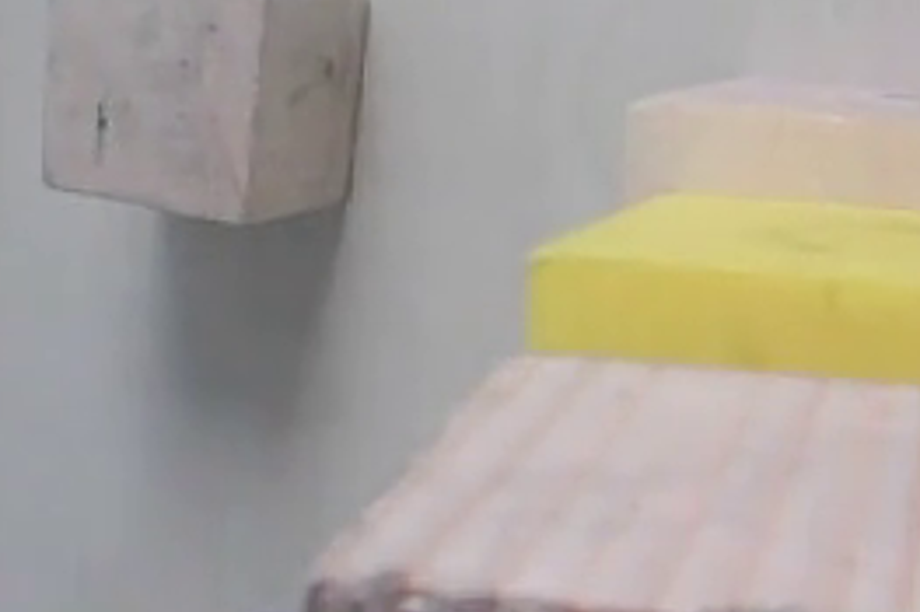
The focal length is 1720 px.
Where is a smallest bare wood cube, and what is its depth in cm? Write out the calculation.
Pixel: (204, 85)
Edge pixels: (46, 73), (358, 112)
Size in pixels = √((358 - 46)² + (112 - 73)²) = 314 px
Real size ≈ 5.3 cm
Distance = focal length · real size / size in pixels = 1720 · 5.3 / 314 = 29.0 cm
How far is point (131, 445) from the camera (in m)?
0.339
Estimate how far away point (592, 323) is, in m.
0.167
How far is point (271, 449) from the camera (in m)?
0.332
